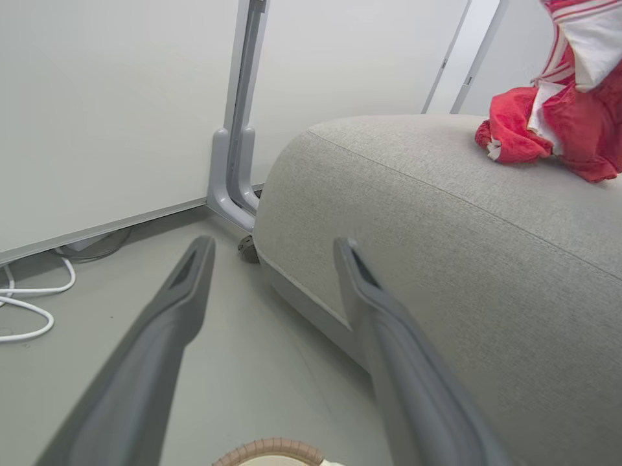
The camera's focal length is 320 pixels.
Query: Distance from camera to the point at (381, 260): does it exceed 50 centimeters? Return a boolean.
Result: false
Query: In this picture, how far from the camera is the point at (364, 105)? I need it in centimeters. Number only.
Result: 105.9
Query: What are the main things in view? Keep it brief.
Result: grey upholstered seat, red and white cloth, white panels, white cable, gripper fingers, round rimmed object
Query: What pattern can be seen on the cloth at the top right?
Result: Part of it is white with red stripes.
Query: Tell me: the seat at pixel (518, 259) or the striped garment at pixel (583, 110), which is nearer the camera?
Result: seat
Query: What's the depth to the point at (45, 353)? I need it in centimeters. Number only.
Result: 40.8
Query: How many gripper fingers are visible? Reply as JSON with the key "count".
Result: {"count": 2}
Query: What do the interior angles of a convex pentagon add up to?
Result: The interior angles of a convex pentagon add up to 540 degrees.
